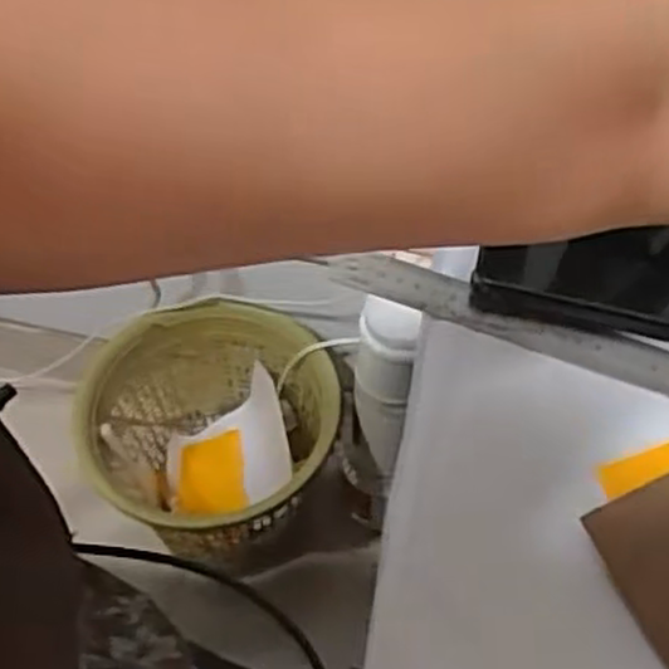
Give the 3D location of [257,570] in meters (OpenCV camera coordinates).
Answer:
(-0.094, 0.293, 1.194)

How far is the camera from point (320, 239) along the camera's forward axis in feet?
0.88

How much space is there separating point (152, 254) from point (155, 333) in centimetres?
82.8

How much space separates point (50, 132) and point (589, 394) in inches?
13.21

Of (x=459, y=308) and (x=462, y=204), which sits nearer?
(x=462, y=204)

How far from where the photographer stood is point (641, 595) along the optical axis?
40.9 centimetres

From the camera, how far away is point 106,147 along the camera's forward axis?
0.20 metres

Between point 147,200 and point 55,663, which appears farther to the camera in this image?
point 55,663

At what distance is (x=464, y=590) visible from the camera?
1.360 feet

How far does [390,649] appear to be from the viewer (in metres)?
0.40

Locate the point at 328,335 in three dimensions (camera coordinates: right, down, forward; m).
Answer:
(-0.005, 0.000, 1.048)

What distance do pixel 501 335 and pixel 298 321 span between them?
572mm

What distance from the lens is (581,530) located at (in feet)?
1.39

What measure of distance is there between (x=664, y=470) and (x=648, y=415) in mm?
31

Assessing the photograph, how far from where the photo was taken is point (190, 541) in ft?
3.45

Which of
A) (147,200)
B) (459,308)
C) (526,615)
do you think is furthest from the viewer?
(459,308)

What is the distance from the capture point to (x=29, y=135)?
0.19m

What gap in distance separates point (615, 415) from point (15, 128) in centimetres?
34.5

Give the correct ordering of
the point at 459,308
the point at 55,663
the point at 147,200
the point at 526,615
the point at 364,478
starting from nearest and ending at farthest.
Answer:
the point at 147,200
the point at 55,663
the point at 526,615
the point at 459,308
the point at 364,478

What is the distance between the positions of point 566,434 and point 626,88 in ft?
0.72

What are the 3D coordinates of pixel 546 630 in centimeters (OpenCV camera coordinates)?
(9.1, 12.7, 40.2)

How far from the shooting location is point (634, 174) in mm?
277

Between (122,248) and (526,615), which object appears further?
(526,615)
